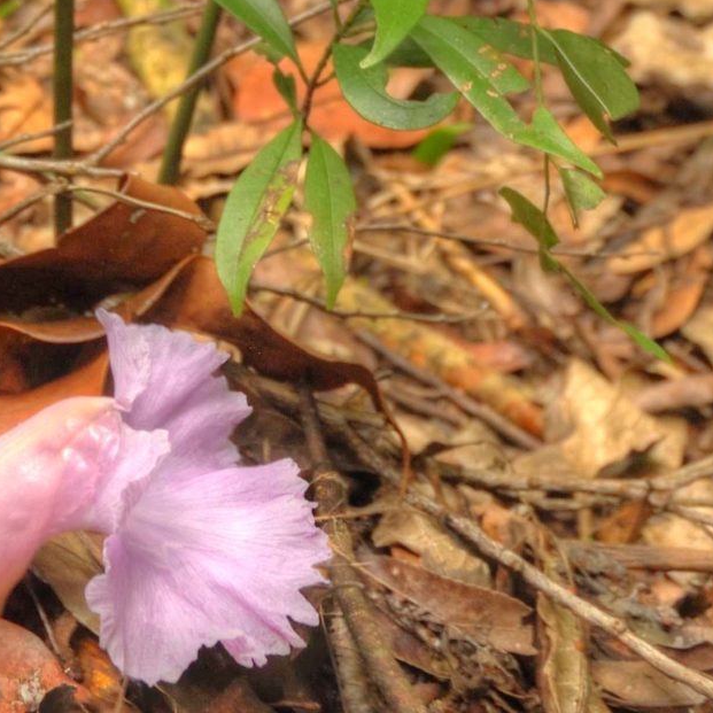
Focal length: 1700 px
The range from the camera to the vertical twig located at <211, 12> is 40.1 cm.
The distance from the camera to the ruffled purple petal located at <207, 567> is 30.5 cm.
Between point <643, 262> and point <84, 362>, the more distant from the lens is point <643, 262>.
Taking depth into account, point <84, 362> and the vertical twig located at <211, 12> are 9.4 cm apart.
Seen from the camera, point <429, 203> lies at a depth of 55.2 cm.
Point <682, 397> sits 49.0 cm from the camera.
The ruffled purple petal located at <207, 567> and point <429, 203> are 26.9 cm apart.
